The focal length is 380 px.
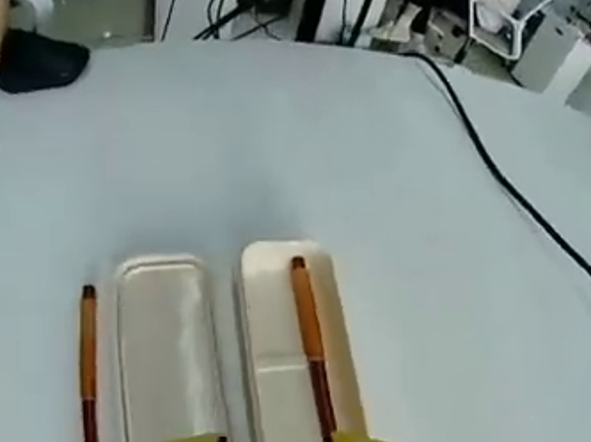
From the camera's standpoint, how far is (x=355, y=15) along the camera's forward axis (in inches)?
65.55

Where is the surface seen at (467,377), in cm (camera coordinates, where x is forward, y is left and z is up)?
(21.1, -11.5, -9.7)

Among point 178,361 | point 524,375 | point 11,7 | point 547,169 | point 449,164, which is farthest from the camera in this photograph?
point 11,7

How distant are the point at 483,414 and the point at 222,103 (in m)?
0.313

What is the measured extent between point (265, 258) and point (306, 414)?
9.5 centimetres

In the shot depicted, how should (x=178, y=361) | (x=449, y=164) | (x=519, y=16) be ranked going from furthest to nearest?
(x=519, y=16), (x=449, y=164), (x=178, y=361)

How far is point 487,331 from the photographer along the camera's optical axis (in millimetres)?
236

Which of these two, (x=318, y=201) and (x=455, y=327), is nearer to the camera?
(x=455, y=327)

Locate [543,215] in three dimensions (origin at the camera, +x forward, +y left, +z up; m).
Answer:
(0.344, -0.270, 0.016)

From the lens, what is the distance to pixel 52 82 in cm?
28.1

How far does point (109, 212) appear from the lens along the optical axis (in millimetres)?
223

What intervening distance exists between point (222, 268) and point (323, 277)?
60 millimetres

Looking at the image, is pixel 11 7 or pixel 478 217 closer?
pixel 478 217

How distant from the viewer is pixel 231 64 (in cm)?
35.7

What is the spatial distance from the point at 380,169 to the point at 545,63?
284.8 cm

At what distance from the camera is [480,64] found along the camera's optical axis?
6.363 feet

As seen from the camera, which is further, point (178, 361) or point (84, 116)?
point (84, 116)

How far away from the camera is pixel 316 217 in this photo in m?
0.257

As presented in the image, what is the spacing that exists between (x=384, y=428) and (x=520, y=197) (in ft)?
0.898

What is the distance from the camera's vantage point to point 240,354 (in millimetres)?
189

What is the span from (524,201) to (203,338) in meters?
0.326

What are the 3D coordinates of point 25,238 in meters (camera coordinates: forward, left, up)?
(0.197, 0.173, -0.006)

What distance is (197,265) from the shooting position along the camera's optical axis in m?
0.214
